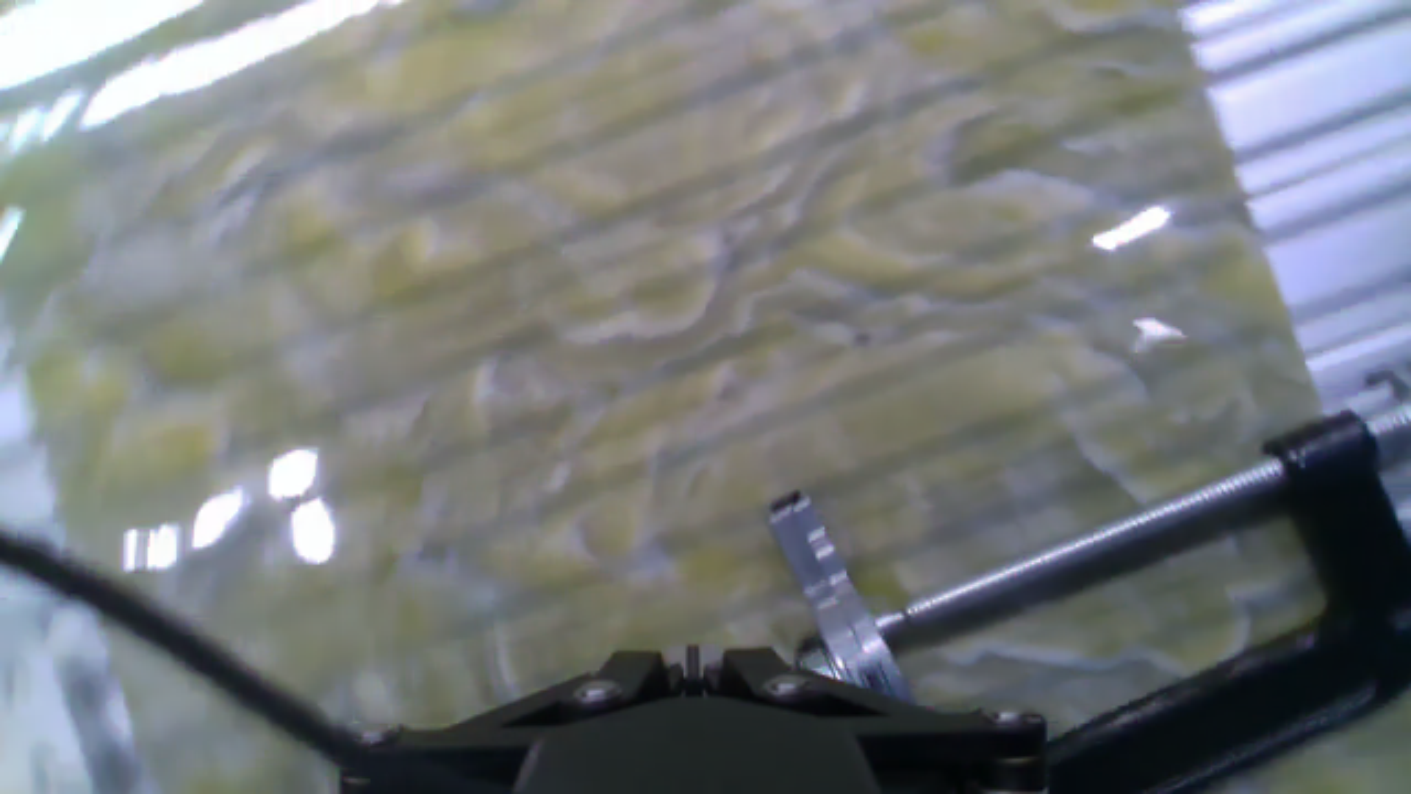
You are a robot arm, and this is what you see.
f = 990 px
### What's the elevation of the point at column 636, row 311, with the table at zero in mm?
~0 mm

